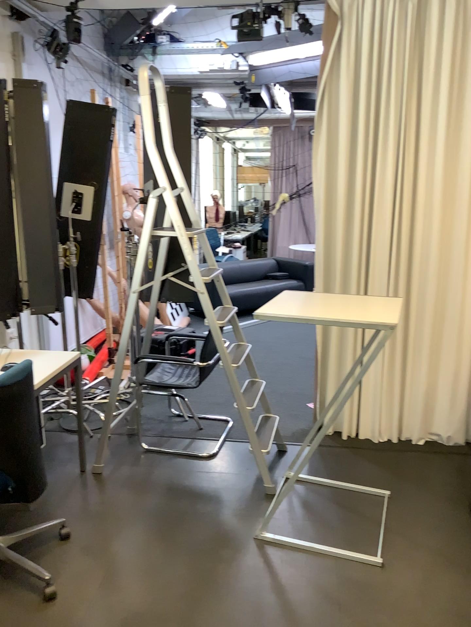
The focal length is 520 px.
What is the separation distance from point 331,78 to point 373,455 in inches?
89.5

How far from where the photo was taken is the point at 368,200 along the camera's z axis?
3.15 meters

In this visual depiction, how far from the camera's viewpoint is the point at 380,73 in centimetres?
298

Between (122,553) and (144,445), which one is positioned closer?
(122,553)

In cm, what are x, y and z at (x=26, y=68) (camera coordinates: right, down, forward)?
(-149, -171, 375)

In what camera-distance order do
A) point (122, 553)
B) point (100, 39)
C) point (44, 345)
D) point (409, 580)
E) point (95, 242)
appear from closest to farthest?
point (409, 580), point (122, 553), point (44, 345), point (95, 242), point (100, 39)

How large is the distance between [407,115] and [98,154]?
1988 mm

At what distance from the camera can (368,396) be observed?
339cm

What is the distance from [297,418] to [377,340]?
1.87m

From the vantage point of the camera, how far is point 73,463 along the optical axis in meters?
3.14

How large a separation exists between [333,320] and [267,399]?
2211 mm

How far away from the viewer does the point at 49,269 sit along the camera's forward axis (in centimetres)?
305

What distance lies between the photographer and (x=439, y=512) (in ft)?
8.73

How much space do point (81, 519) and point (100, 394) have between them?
4.61 ft

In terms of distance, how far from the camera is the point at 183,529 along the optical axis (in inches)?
99.5

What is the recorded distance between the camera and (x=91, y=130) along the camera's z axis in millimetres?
3512

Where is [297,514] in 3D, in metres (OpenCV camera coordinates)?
(0.31, 1.05, 2.63)

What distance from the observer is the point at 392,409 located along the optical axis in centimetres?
340

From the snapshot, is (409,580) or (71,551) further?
(71,551)

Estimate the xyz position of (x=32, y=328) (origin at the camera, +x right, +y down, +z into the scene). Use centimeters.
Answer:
(-122, 13, 313)

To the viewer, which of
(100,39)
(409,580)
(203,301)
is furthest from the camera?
(100,39)

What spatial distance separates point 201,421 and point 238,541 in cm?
134
